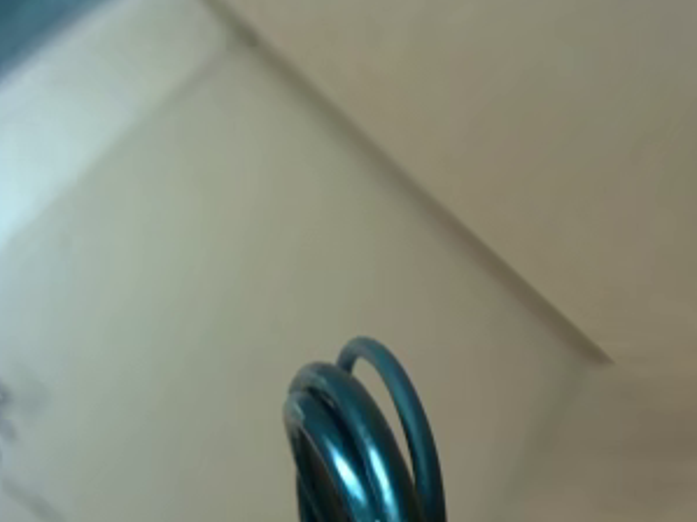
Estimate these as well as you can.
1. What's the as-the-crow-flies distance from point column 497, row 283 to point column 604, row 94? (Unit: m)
~0.444 meters
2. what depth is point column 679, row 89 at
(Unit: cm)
~59.8 centimeters
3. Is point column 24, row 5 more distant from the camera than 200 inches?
no
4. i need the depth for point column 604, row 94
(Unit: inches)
~26.0 inches
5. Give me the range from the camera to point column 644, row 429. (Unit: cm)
~80.9 centimeters
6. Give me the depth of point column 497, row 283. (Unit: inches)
~42.0 inches
